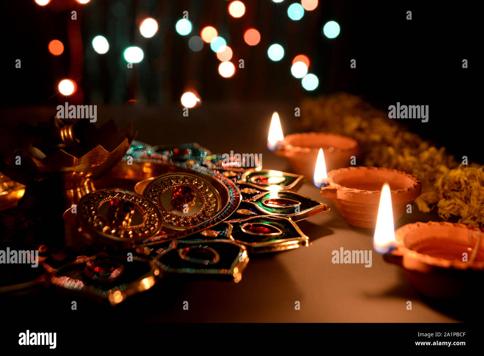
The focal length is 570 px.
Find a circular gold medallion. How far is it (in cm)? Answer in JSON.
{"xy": [117, 215], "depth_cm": 36.2}
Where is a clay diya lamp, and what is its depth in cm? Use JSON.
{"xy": [368, 192], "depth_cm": 38.7}
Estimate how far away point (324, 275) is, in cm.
34.9
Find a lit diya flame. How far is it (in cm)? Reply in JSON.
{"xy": [385, 223], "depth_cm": 31.9}
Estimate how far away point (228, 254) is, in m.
0.338
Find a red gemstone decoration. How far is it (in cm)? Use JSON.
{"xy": [261, 228], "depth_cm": 37.0}
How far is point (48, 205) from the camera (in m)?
0.407
